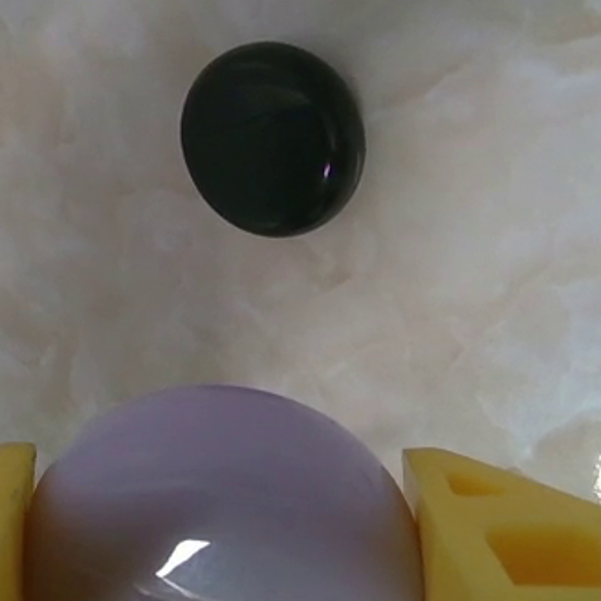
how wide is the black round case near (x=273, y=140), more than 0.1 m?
no
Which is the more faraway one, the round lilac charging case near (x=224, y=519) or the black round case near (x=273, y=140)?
the black round case
